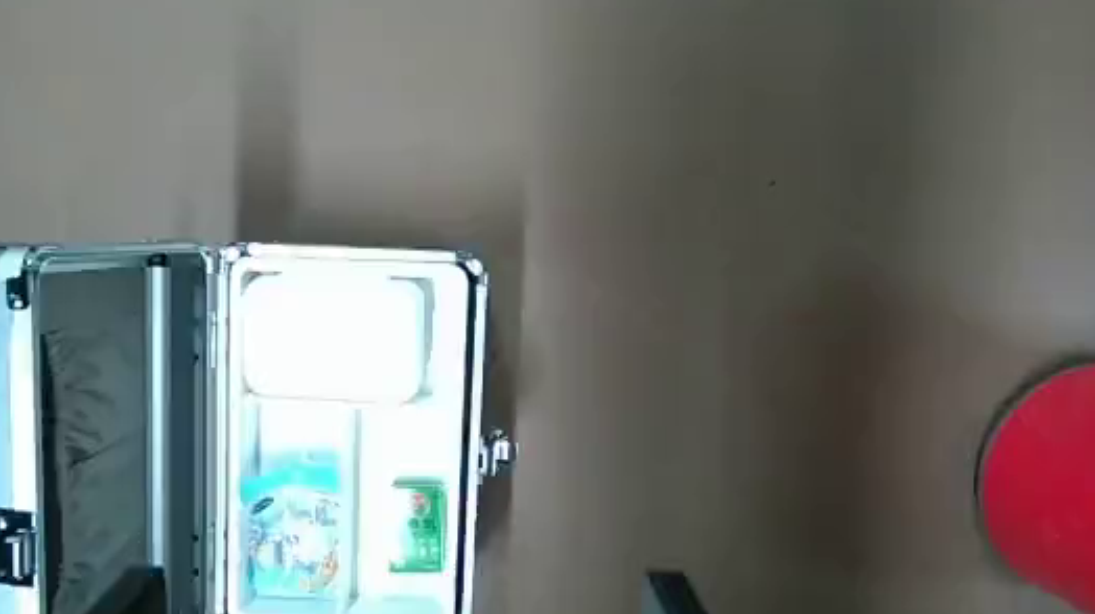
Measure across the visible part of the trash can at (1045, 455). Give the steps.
Actual size ≈ 16.6 cm
Endpoints: (1045, 368), (1045, 592)
Size in pixels = 592 − 368 = 224 px
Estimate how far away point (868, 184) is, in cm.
60.1
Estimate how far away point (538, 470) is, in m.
0.624
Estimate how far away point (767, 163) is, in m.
0.599
